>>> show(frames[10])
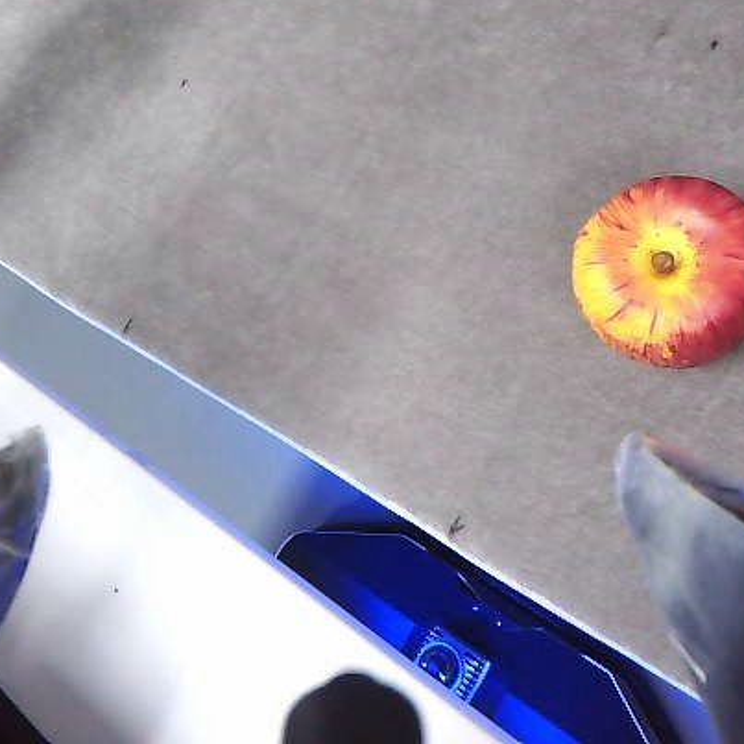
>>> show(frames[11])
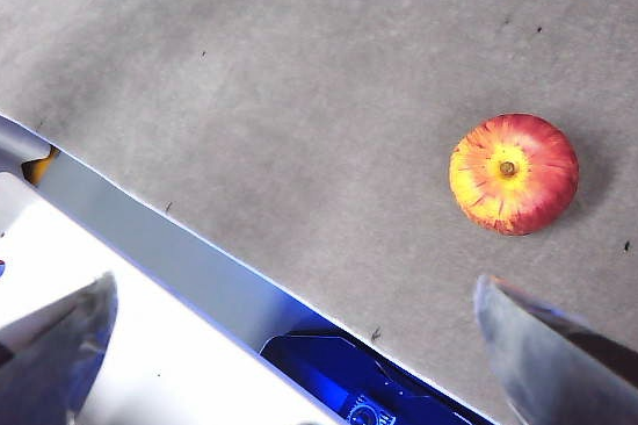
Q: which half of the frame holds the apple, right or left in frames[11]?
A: Right.
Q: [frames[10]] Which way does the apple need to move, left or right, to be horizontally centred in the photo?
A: Left.
